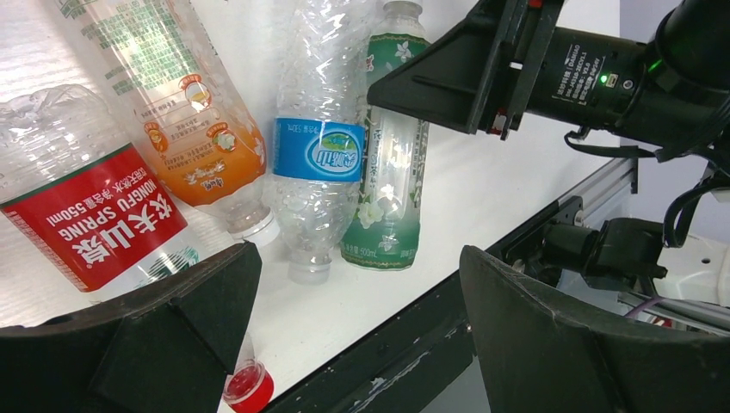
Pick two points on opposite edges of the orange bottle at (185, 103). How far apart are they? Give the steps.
Real size ≈ 5.8 cm
Endpoints: (136, 135), (227, 76)
Apparent size = √((227 - 136)² + (135 - 76)²) = 108 px
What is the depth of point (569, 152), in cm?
55.0
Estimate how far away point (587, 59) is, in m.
0.21
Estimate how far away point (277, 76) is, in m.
0.28
